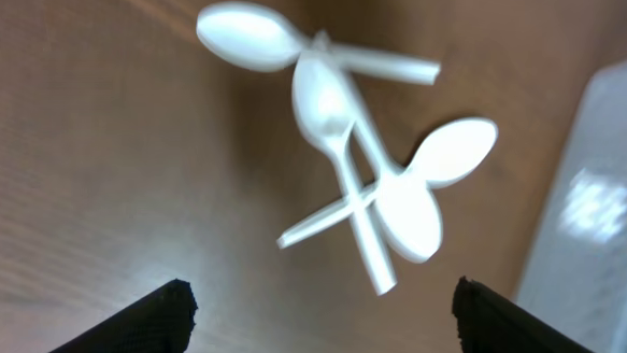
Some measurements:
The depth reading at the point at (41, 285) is 20.9 centimetres.
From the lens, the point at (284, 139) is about 23.8 centimetres away.
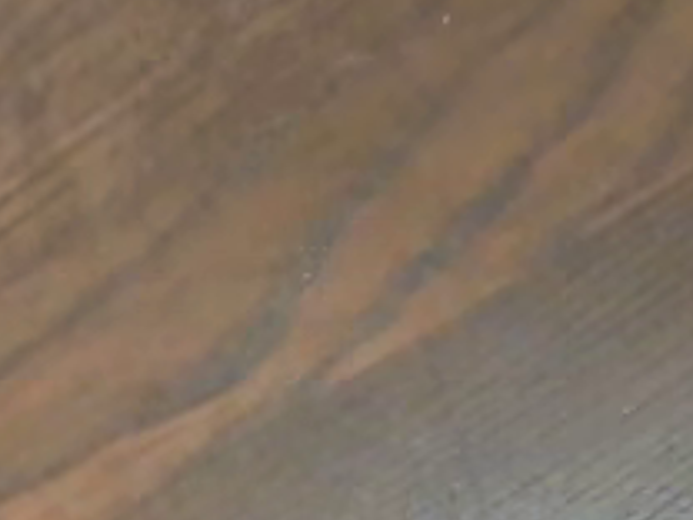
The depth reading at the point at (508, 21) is 25.4 centimetres.
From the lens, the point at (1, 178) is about 29.7 centimetres away.
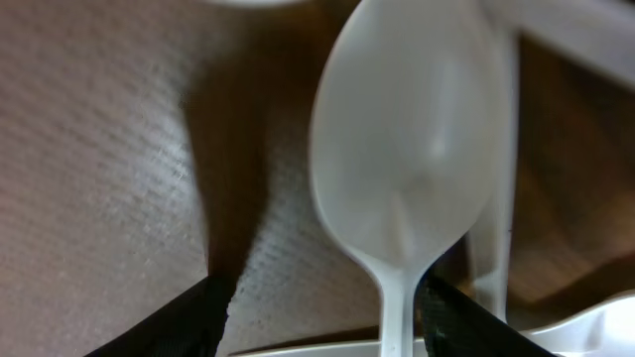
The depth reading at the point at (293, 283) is 9.7 centimetres.
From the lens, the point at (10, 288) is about 9.5 centimetres away.
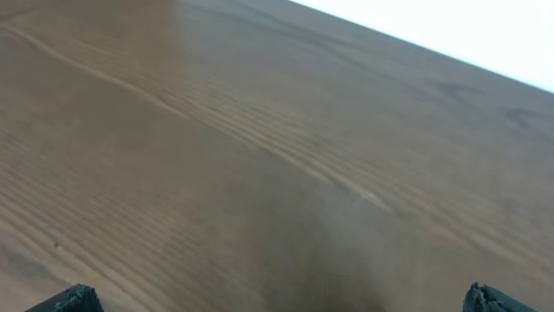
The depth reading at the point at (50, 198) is 30.6 centimetres.
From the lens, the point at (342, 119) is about 43.2 centimetres away.
